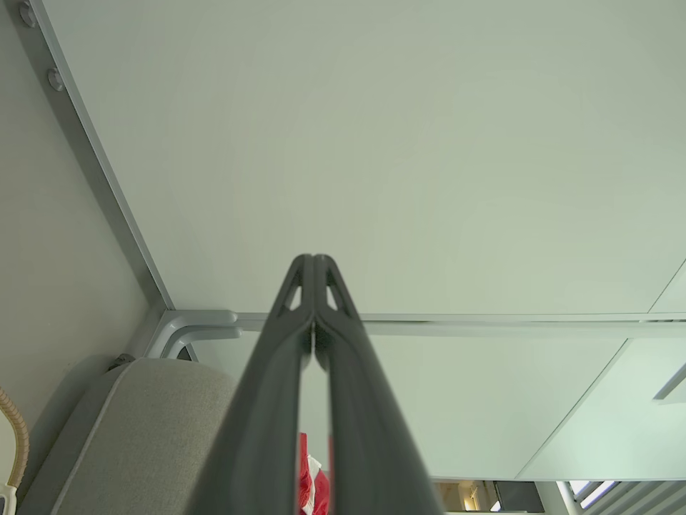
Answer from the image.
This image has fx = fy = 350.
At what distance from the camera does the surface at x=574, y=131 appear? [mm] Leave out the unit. 607
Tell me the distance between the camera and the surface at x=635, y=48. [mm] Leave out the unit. 534
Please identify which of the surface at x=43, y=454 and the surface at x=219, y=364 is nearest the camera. surface at x=43, y=454
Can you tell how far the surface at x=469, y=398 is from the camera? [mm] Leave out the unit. 1067
